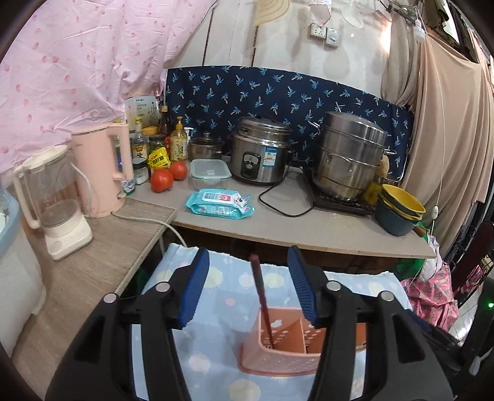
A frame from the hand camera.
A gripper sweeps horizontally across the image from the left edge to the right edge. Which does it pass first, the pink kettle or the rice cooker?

The pink kettle

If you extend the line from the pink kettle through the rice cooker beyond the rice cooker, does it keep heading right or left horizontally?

Right

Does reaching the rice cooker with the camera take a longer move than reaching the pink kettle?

Yes

